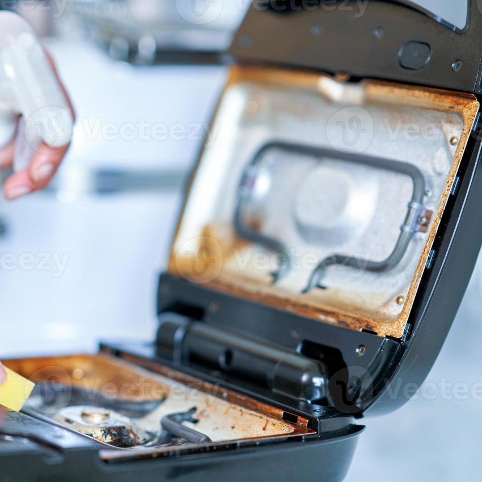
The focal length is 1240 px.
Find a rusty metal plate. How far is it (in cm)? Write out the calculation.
Pixel: (321, 193)
Edge pixels: (169, 263), (472, 129)
Apparent size = sqrt((472 - 169)^2 + (263 - 129)^2) = 331 px
Physical size ≈ 18.5 cm
Distance = focal length * physical size / apparent size = 1240 * 18.5 / 331 = 69.3 cm
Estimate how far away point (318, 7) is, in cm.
70.1
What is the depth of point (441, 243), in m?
0.61
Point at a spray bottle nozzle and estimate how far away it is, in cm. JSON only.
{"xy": [21, 88], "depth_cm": 69.1}
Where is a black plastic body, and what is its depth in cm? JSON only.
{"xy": [43, 458], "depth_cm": 53.2}
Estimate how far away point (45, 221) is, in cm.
85.1
